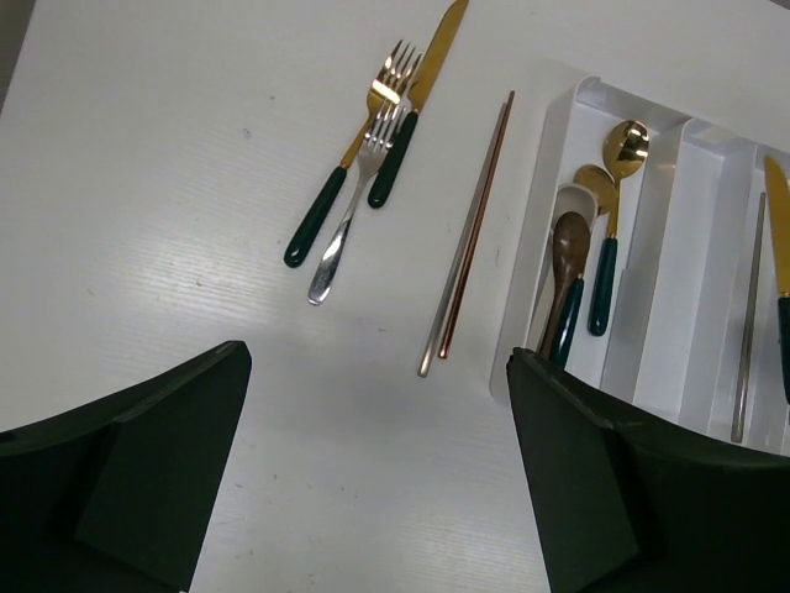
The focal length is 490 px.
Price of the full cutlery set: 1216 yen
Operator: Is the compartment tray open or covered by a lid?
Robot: The tray is open, with no lid over it.
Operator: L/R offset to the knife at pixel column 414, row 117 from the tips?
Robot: 19 millimetres right
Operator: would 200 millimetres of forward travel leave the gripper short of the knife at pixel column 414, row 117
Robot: Yes
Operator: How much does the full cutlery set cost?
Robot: 1216 yen
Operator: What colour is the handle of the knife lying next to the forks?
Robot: Dark green
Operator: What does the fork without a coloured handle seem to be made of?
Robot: Shiny metal
